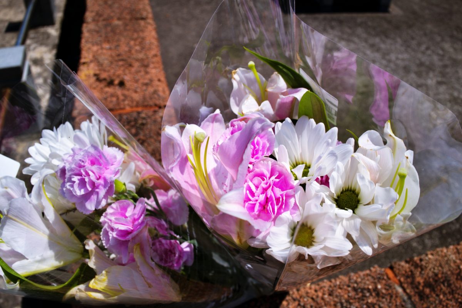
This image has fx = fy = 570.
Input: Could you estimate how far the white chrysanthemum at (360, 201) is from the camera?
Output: That's 43.5 cm.
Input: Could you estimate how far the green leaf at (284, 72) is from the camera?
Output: That's 50.8 cm.
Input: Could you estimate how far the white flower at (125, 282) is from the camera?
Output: That's 47.6 cm.
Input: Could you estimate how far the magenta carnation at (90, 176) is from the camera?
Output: That's 45.2 cm.
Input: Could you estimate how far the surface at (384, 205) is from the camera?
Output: That's 41.8 cm.
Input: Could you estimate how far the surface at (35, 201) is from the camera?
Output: That's 46.7 cm.
